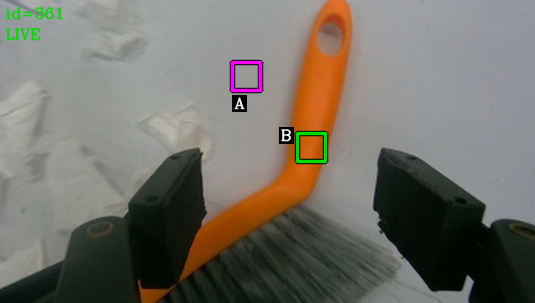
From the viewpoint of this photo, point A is 176 mm away.
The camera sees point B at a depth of 154 mm.
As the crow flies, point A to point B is 59 mm.
